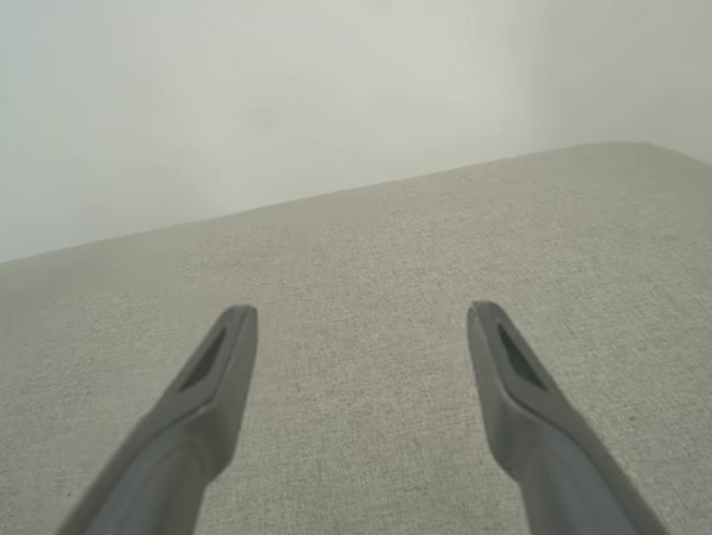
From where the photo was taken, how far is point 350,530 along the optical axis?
7.81 inches

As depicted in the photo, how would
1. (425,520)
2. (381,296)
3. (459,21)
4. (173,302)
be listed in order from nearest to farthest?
(425,520) < (381,296) < (173,302) < (459,21)

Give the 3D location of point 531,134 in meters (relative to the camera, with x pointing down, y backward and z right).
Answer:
(-0.171, -0.673, 0.226)

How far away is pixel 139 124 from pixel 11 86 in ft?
0.472

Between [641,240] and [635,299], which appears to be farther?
[641,240]

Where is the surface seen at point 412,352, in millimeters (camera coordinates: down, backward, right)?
(44, -271, 30)

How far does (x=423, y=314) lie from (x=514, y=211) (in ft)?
0.475

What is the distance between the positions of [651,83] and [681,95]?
48 mm

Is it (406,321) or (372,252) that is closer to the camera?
(406,321)

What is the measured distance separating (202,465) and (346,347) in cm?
20.0

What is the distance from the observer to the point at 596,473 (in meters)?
0.067

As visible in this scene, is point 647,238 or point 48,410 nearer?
point 48,410

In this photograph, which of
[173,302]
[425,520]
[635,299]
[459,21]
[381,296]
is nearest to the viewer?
[425,520]

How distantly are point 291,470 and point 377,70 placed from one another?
0.522 meters

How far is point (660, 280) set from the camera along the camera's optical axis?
28.9 centimetres

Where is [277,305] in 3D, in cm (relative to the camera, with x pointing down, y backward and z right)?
(2.4, -32.8, -4.9)

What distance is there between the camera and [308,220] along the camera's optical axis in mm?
448

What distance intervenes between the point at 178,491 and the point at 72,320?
0.332 metres

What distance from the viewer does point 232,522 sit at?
208 mm

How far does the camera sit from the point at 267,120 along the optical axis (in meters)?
0.649

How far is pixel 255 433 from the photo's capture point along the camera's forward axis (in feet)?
0.796

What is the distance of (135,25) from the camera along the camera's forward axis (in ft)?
1.965

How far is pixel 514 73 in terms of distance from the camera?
641 mm
